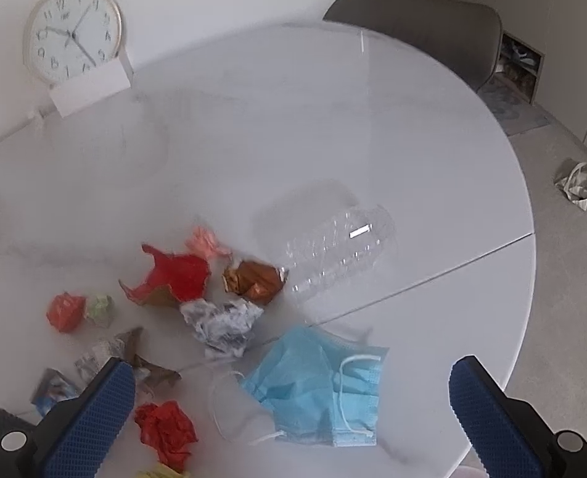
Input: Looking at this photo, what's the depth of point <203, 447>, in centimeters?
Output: About 30.1 centimeters from the camera.
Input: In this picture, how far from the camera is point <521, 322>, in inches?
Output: The depth is 12.9 inches.
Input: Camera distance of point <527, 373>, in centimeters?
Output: About 95.1 centimeters.
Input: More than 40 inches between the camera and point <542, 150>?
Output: Yes
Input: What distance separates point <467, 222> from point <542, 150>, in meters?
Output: Around 1.545 meters, point to point.
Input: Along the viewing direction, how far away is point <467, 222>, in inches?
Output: 16.3 inches or so.
